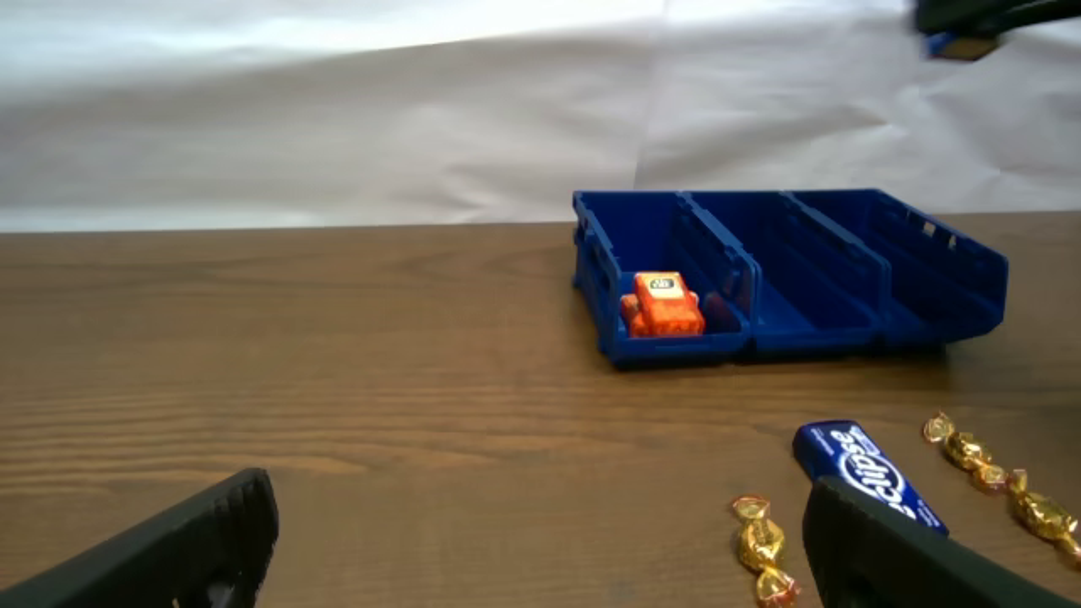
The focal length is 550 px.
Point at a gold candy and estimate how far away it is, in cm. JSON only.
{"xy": [760, 532], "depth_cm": 27.4}
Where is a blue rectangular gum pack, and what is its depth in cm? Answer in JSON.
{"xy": [835, 450], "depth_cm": 30.6}
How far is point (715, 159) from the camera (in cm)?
61.1
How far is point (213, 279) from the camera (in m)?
0.50
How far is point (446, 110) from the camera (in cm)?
55.1
